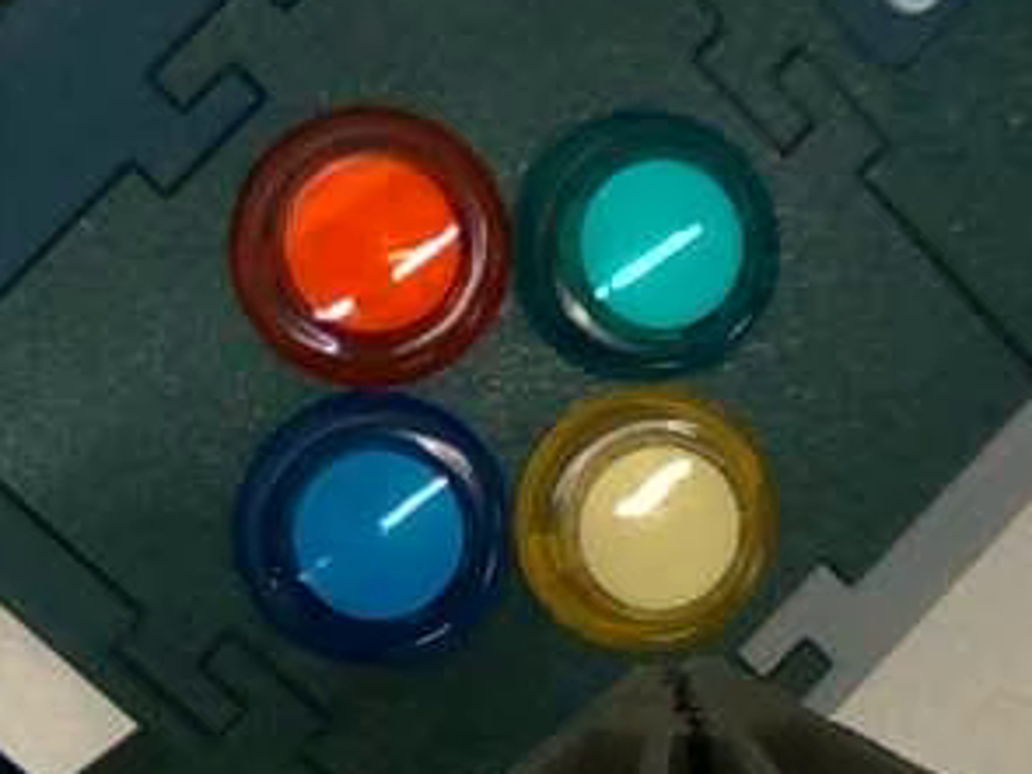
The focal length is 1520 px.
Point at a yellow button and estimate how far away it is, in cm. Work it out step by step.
Position in the image: (648, 527)
Edges: (516, 520), (774, 520)
Span in pixels = 774 - 516 = 258 px
Real span ≈ 3.2 cm
Distance = focal length * real span / span in pixels = 1520 * 3.2 / 258 = 18.9 cm
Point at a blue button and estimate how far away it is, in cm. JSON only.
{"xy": [369, 527], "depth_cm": 17.5}
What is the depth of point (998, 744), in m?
0.29
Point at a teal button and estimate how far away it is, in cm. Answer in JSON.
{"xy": [641, 236], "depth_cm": 17.7}
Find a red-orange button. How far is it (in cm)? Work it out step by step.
Position in the image: (369, 246)
Edges: (369, 106), (369, 387)
Span in pixels = 387 - 106 = 281 px
Real span ≈ 3.2 cm
Distance = focal length * real span / span in pixels = 1520 * 3.2 / 281 = 17.3 cm
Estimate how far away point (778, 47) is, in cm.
18.6
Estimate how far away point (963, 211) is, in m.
0.19
